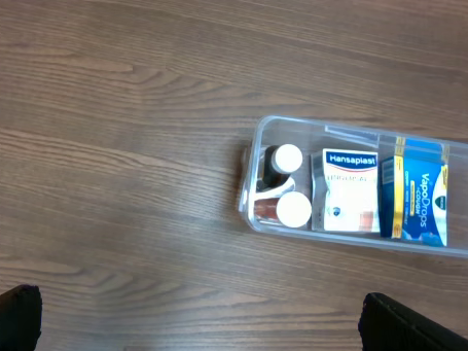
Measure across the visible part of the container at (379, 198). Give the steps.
Physical size ≈ 13.8 cm
Opposite edges: (373, 246), (388, 131)
Size in pixels = √((388 - 373)² + (246 - 131)²) = 116 px
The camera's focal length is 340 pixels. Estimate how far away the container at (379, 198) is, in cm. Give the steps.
Depth = focal length × physical size / size in pixels = 340 × 13.8 / 116 = 40.4 cm
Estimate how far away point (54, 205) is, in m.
0.439
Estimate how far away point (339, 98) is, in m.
0.494
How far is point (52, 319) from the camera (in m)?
0.426
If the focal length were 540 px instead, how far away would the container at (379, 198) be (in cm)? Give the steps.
Depth = focal length × physical size / size in pixels = 540 × 13.8 / 116 = 64.2 cm
